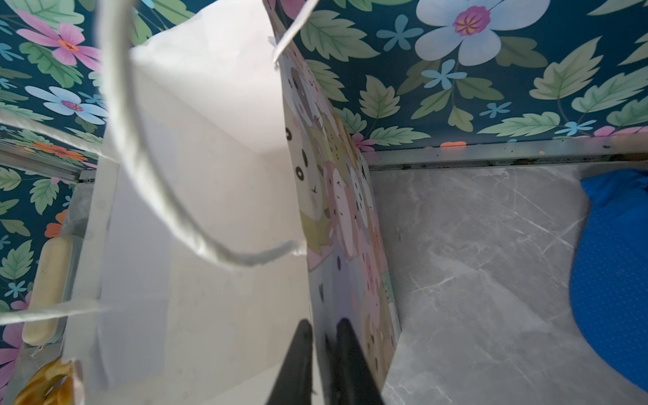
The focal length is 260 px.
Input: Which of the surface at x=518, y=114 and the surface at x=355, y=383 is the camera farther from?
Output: The surface at x=518, y=114
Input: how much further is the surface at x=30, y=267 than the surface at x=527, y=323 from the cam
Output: 32.5 centimeters
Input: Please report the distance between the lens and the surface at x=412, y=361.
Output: 31.1 centimeters
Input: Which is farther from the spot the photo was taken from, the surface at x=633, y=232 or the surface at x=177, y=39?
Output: The surface at x=633, y=232
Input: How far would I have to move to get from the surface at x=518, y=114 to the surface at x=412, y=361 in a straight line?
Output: 28.2 centimeters
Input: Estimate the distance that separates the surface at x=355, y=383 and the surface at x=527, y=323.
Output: 30.8 centimeters
